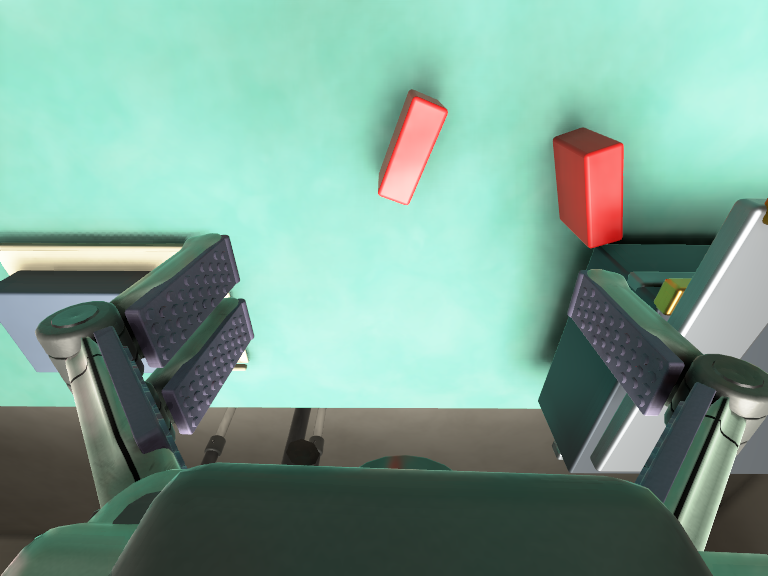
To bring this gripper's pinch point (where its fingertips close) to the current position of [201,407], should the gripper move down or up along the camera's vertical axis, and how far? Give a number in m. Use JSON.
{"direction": "down", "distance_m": 0.035}

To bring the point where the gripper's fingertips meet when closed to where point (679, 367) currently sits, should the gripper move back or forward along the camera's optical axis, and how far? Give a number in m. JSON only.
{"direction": "back", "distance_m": 0.049}

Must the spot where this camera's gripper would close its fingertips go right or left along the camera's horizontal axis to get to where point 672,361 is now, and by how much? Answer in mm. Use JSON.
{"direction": "right", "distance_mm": 60}

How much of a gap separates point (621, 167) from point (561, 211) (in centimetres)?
5.2

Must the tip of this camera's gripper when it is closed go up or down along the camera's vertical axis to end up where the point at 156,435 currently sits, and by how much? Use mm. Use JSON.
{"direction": "down", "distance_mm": 22}

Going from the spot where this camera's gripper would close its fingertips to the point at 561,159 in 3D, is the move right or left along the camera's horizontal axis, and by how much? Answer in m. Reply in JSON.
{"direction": "right", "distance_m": 0.092}

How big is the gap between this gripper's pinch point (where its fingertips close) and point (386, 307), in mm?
142

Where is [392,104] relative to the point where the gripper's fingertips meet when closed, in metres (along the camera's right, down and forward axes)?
(-0.003, -0.101, 0.064)

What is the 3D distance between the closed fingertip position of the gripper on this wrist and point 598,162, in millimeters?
121

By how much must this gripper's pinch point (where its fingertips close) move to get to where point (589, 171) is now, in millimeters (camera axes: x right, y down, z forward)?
(93, -58, 43)

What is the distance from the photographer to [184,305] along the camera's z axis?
0.329 ft

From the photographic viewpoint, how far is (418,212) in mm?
231

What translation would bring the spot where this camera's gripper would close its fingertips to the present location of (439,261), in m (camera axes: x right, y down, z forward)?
(0.031, -0.019, 0.119)

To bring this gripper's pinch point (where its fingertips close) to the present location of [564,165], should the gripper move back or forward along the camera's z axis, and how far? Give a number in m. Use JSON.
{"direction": "forward", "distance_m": 0.066}

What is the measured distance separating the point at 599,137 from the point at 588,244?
0.055 metres

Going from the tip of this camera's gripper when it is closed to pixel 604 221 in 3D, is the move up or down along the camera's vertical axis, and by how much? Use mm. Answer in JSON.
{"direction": "up", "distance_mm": 36}

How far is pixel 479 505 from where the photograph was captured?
0.066 feet

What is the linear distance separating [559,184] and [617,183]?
1.54 inches

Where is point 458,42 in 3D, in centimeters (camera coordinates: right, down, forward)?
(3.8, -12.4, 18.1)

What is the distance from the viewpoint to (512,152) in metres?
0.211
